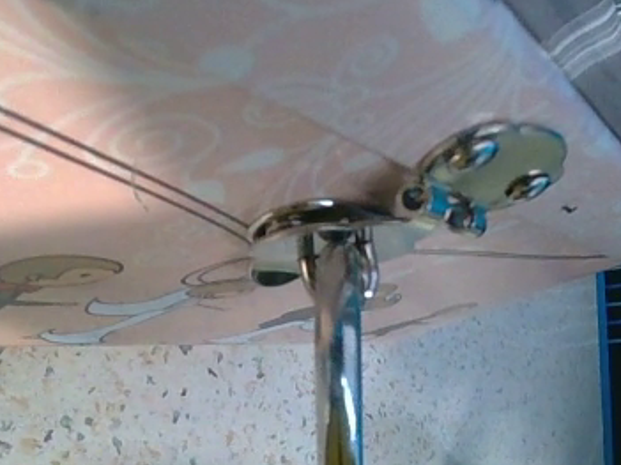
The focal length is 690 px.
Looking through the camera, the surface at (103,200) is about 0.07 m away.
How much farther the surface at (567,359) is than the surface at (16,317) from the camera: 0.39 m.
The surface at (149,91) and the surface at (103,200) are 0.02 m apart.
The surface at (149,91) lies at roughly 0.05 m from the camera.
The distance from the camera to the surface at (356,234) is 0.07 m.
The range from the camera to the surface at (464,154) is 0.06 m.
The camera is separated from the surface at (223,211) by 0.07 m.
